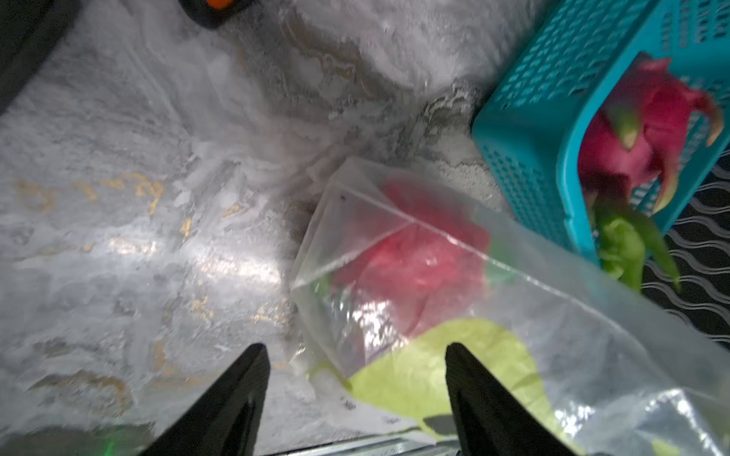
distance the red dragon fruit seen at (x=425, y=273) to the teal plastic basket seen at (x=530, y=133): 12.4 cm
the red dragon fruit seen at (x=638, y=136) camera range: 21.9 cm
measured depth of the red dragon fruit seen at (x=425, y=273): 12.8 cm
